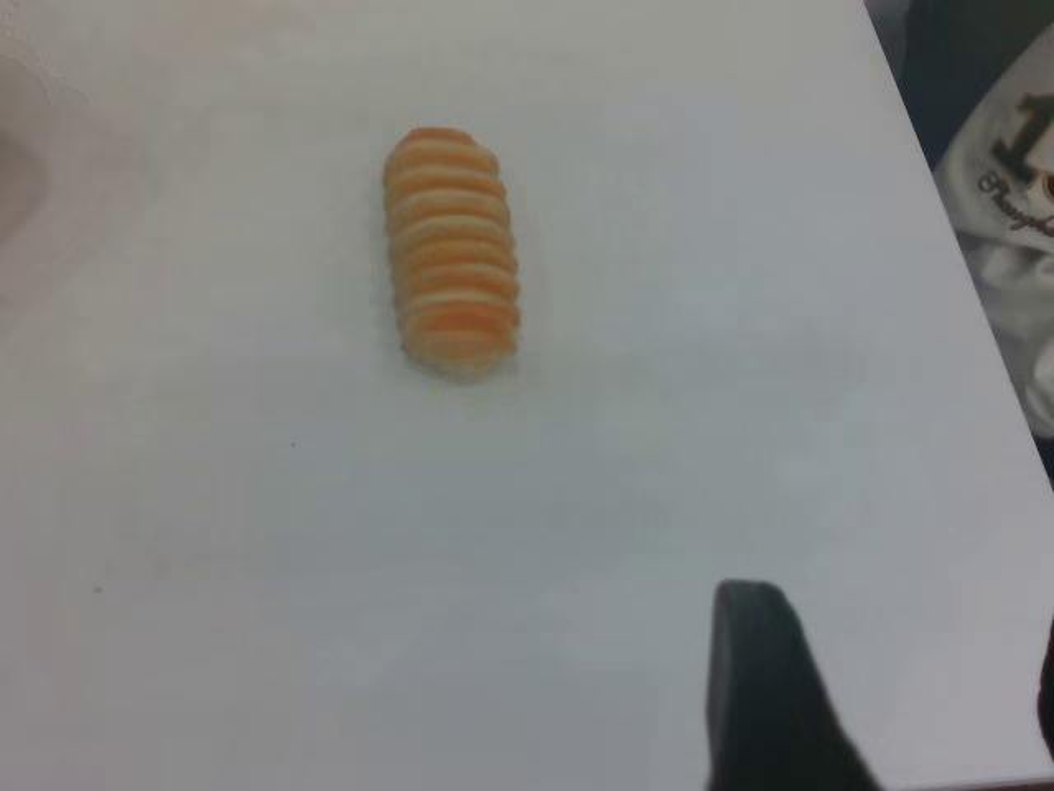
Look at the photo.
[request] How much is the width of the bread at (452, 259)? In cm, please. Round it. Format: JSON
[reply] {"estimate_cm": 6}
